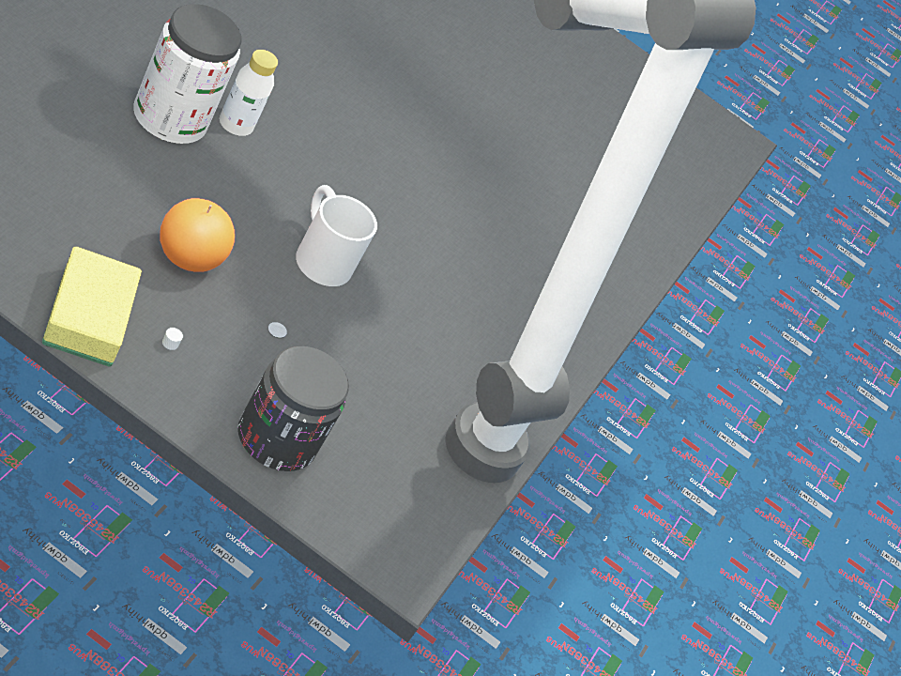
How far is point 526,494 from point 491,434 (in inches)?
52.62

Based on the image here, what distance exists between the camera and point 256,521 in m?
1.894

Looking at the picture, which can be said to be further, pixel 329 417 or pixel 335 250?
pixel 335 250

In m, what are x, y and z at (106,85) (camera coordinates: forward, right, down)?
(2.189, -0.395, -0.289)

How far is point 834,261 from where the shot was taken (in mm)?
4141

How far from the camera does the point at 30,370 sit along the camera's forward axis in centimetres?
305.6

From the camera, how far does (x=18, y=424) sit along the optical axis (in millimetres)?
2977

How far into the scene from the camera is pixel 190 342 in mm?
1987

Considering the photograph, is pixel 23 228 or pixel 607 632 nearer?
pixel 23 228

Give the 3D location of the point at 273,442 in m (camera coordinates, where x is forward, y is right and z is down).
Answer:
(1.888, -0.175, 0.104)

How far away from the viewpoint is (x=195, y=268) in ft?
6.642

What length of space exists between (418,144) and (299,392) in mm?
584

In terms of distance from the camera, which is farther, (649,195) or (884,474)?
(884,474)

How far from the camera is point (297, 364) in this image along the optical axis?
1.878m

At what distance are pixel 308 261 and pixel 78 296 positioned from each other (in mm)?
294

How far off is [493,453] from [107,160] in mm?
541

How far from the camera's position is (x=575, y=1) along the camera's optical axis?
1.948 metres

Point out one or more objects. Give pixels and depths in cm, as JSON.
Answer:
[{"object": "mug", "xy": [335, 238], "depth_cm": 207.2}, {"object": "sponge", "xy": [92, 307], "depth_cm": 191.4}]
